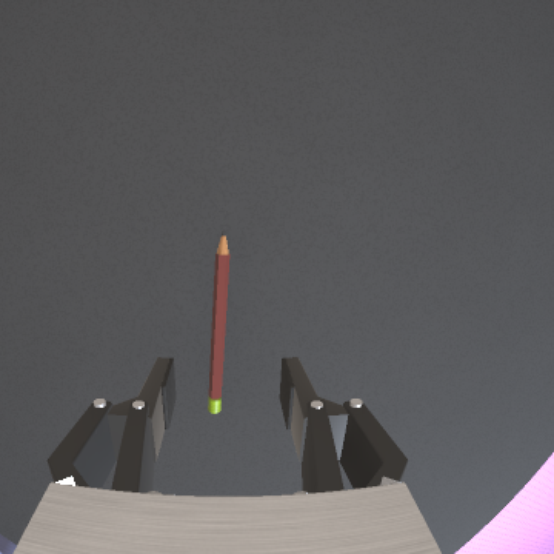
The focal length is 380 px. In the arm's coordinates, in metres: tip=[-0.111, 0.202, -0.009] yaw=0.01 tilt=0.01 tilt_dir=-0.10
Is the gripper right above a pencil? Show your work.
Pencil: pixel (219, 325)
Where the gripper would land: (227, 358)
Error right in the image ≈ -0.004 m
Error up in the image ≈ 0.022 m
Image right, in the arm's axes = (cos(yaw), sin(yaw)) = (cos(0.01), sin(0.01)) = (1.000, 0.010)
Image up, in the arm's axes = (-sin(yaw), cos(yaw)) = (-0.010, 1.000)
Move = error right × image right + error up × image up = -0.004 × (1.000, 0.010) + 0.022 × (-0.010, 1.000) = (-0.004, 0.022) m
Target = tip + move = (-0.111, 0.202) + (-0.004, 0.022) = (-0.115, 0.224) m
Distance to move = √((-0.004)² + 0.022²) = 0.022 m
Lined up (within 0.02 m)? 0.022 ≥ 0.02, so no
